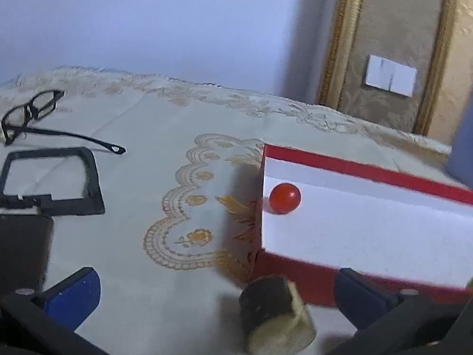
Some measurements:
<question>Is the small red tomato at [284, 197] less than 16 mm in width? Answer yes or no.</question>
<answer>no</answer>
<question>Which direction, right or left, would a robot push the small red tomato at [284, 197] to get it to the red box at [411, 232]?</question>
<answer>right</answer>
